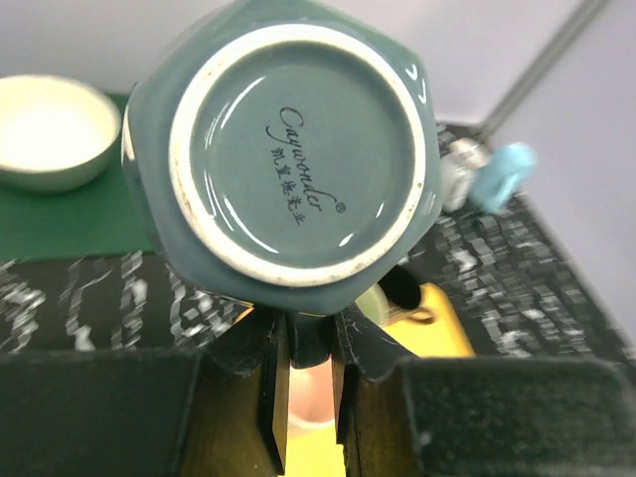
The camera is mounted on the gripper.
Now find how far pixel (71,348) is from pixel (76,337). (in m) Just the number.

0.012

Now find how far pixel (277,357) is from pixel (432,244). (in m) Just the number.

0.585

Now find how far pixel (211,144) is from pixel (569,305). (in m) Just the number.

0.759

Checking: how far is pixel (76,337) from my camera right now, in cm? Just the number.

39.0

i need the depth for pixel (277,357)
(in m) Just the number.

0.087

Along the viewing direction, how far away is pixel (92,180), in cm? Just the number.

49.6

